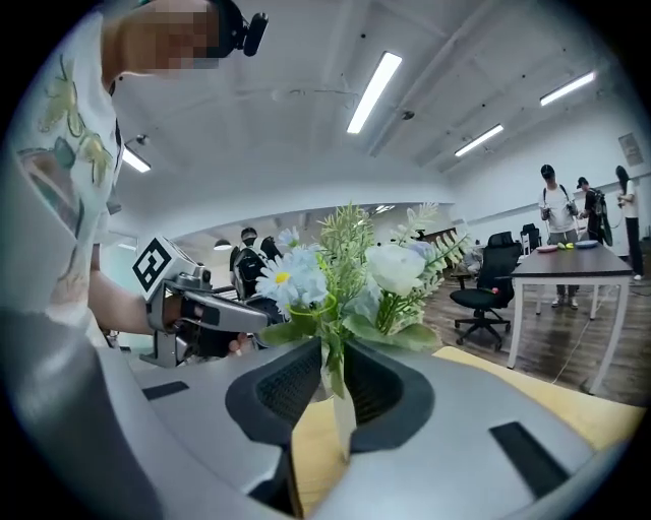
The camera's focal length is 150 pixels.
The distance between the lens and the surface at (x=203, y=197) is 262.6 cm.
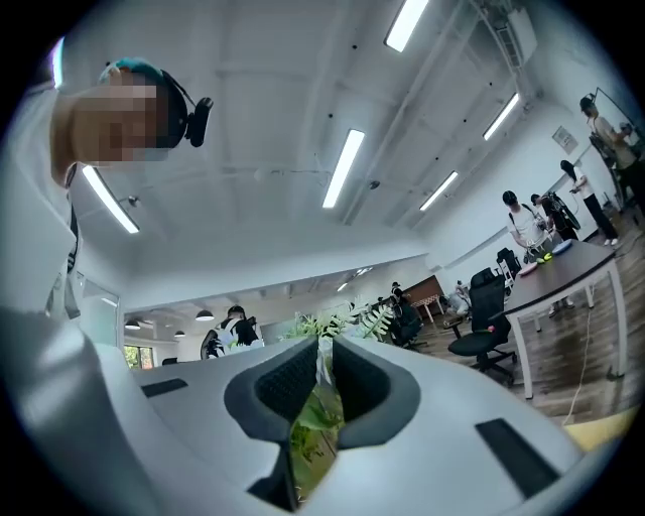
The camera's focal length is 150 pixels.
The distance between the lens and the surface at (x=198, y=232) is 304.0 cm.
